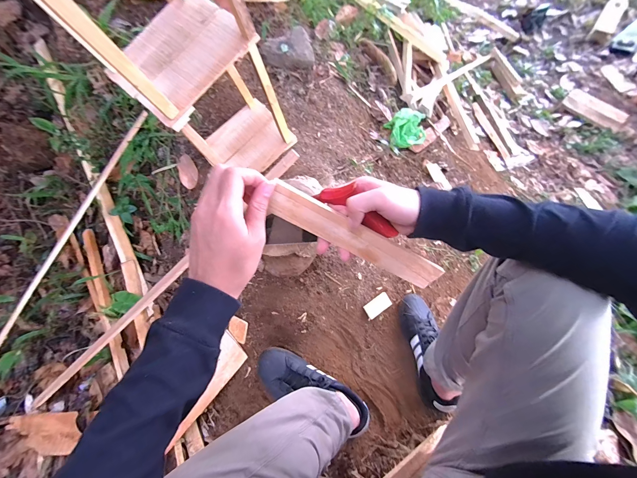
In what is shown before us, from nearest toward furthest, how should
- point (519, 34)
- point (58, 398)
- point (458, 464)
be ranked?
1. point (458, 464)
2. point (58, 398)
3. point (519, 34)

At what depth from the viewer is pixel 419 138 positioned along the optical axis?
1045 mm

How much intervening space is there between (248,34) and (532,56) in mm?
2058

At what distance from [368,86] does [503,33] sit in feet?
4.363

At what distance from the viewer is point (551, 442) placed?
0.336 metres

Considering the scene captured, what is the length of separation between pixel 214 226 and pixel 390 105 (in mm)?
1080

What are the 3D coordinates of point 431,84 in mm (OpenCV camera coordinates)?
(516, -706, 1236)

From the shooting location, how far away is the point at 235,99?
34.46 inches

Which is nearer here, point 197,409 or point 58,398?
point 197,409

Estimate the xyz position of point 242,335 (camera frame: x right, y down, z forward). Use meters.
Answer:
(-0.198, 0.252, 0.707)

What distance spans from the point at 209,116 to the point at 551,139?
5.311 ft

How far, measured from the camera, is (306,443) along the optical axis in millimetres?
384

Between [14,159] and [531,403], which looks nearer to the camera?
[531,403]

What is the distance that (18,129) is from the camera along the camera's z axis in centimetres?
98.9

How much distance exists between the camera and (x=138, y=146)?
842 mm

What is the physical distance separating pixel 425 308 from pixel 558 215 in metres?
0.506

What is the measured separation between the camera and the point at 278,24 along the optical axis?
3.123ft

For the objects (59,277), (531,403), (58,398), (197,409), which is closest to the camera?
(531,403)

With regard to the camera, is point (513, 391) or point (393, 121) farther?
point (393, 121)

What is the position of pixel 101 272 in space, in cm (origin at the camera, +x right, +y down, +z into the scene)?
(-73.5, 11.4, 91.6)

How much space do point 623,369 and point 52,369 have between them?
5.692 ft

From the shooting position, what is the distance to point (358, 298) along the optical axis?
709 mm

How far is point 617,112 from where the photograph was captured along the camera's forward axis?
1433 mm
